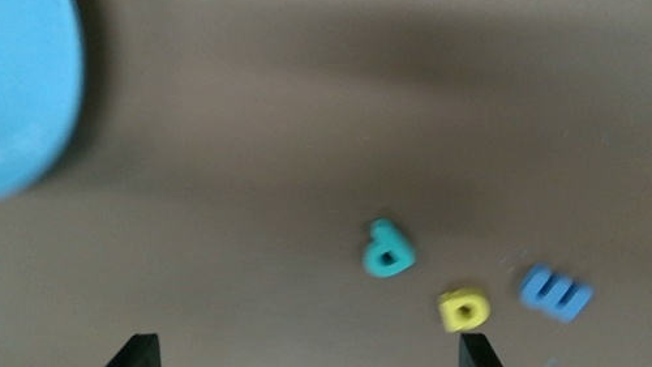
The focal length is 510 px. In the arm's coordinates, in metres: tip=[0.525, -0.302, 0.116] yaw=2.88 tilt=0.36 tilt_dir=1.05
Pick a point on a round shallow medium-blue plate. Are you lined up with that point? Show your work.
Round shallow medium-blue plate: pixel (1, 33)
Going straight down, the gripper lands at: (345, 171)
Gap right in the image ~ -0.173 m
Gap up in the image ~ 0.077 m
Image right, in the arm's axes = (cos(yaw), sin(yaw)) = (cos(2.88), sin(2.88)) = (-0.966, 0.259)
Image up, in the arm's axes = (-sin(yaw), cos(yaw)) = (-0.259, -0.966)
Move = gap right * image right + gap up * image up = -0.173 * (-0.966, 0.259) + 0.077 * (-0.259, -0.966) = (0.147, -0.119) m
New position = tip + move = (0.525, -0.302) + (0.147, -0.119) = (0.672, -0.421) m
Distance to move = sqrt(0.147**2 + (-0.119)**2) = 0.189 m
Lined up (within 0.02 m)? 0.189 >= 0.02, so no
